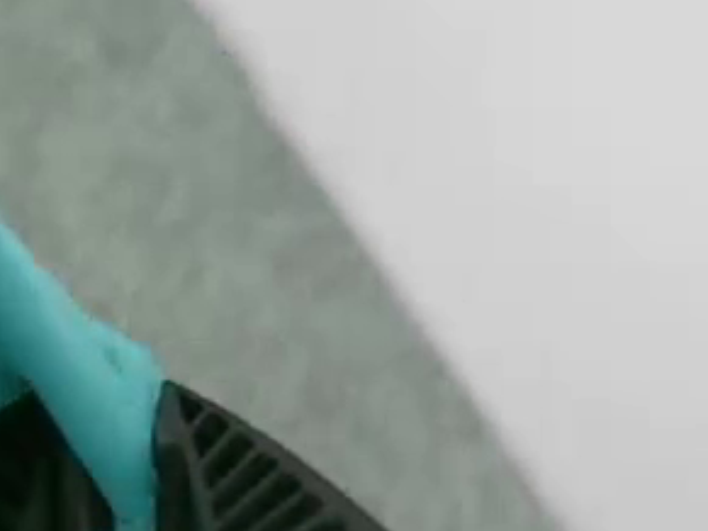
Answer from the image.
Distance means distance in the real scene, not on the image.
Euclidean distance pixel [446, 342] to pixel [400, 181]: 9.3 centimetres.
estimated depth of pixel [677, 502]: 59.5 centimetres.
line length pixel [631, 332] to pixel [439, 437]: 9.8 centimetres.
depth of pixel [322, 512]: 10.7 centimetres.
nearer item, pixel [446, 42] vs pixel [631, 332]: Pixel [446, 42].
